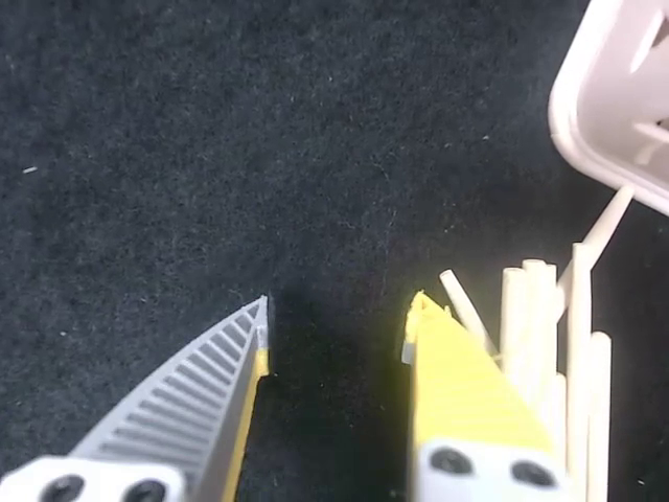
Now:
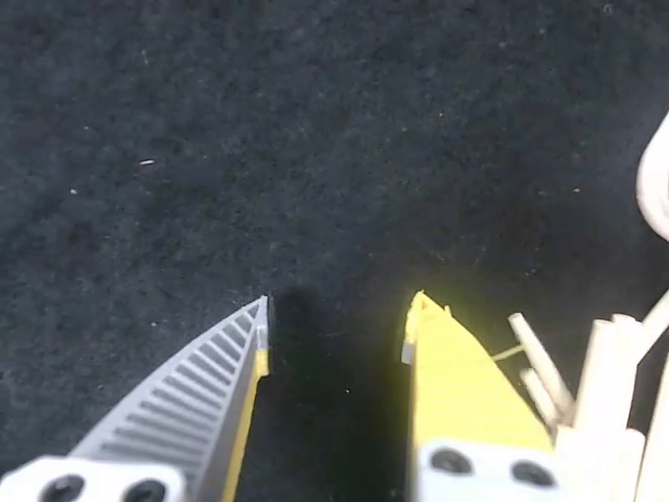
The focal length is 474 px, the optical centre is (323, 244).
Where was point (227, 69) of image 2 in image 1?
[103, 64]
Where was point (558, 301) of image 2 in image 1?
[484, 254]
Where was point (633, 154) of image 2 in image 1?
[542, 92]
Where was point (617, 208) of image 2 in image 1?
[532, 150]
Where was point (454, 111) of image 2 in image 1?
[346, 74]
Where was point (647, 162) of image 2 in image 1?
[557, 98]
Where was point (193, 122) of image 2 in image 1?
[77, 124]
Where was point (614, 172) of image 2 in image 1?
[523, 113]
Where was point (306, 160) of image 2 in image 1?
[201, 146]
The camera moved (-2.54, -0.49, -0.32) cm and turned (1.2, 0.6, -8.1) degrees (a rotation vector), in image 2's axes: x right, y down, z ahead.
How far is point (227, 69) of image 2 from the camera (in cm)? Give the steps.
Same point in image 1: (103, 64)
Lens distortion: small
Without the rotation = (103, 64) rotated by (-1.2, -0.6, 8.1) degrees = (126, 45)
Shift in x = 126 - 227 = -101 px
Pixels from centre = 126 - 323 = -197 px
Depth = (focal length * move right - pixels from centre * move ahead) / shift = (474 * (-2.54) - (-197) * (-0.32)) / (-101) = (-1203.96 - 63.04) / (-101) = -1267 / (-101) = 12.5 cm
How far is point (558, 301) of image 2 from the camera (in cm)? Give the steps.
Same point in image 1: (484, 254)
Lens distortion: small
Without the rotation = (484, 254) rotated by (-1.2, -0.6, 8.1) degrees = (475, 286)
Shift in x = 475 - 558 = -83 px
Pixels from centre = 475 - 323 = 152 px
Depth = (focal length * move right - pixels from centre * move ahead) / shift = (474 * (-2.54) - 152 * (-0.32)) / (-83) = (-1203.96 - (-48.64)) / (-83) = -1155.32 / (-83) = 13.9 cm
